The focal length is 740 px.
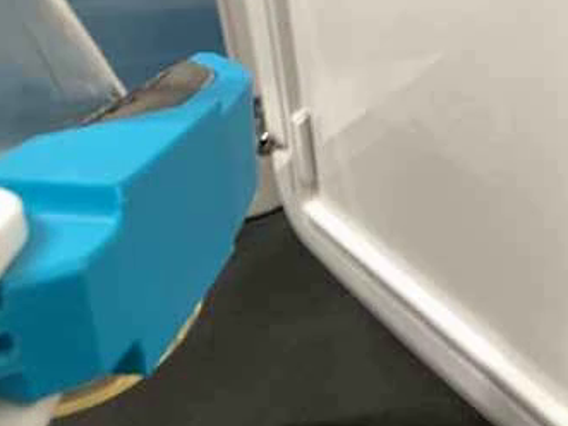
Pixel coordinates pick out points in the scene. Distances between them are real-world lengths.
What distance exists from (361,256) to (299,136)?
0.216 ft

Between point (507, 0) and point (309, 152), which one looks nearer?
point (507, 0)

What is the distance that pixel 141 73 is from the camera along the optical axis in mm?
602

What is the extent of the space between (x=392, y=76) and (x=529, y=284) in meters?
0.091

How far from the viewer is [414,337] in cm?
31.8

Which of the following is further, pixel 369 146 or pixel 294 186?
pixel 294 186

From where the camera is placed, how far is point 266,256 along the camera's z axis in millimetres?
406

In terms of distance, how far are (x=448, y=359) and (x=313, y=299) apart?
3.62 inches

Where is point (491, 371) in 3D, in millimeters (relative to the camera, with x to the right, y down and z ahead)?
(77, 59, 272)

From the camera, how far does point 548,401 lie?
250mm

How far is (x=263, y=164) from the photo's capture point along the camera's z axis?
16.49 inches

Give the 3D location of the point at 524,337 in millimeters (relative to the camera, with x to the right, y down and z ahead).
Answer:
(84, 43, 253)

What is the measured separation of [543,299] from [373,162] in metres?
0.101

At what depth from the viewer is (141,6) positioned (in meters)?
0.579

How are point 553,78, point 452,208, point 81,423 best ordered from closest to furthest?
point 553,78, point 452,208, point 81,423

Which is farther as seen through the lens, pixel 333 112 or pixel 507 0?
pixel 333 112

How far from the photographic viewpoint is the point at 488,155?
0.779 feet

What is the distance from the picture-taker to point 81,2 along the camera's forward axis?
579 millimetres

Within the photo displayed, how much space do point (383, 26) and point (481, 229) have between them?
0.264 feet

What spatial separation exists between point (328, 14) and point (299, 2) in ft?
0.083

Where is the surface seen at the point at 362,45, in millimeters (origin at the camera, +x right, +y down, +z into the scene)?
(30, -64, 286)

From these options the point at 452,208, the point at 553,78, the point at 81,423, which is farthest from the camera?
the point at 81,423

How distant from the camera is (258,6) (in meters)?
0.350
